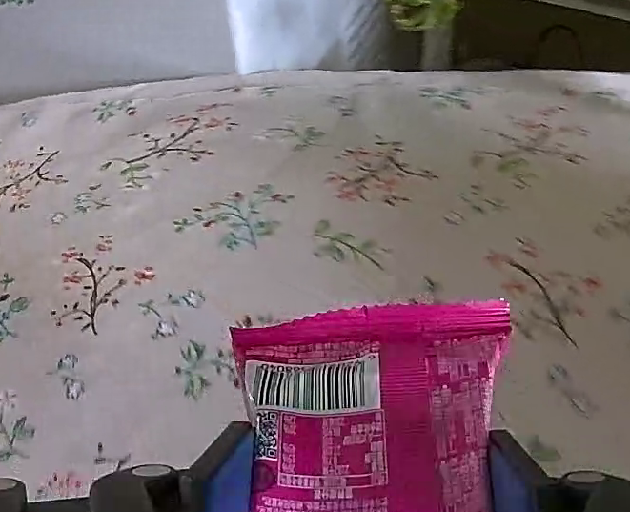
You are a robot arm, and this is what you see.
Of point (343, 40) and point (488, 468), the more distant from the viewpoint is point (343, 40).
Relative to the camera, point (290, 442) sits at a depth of 14 centimetres.
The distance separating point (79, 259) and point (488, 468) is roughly 25 centimetres.
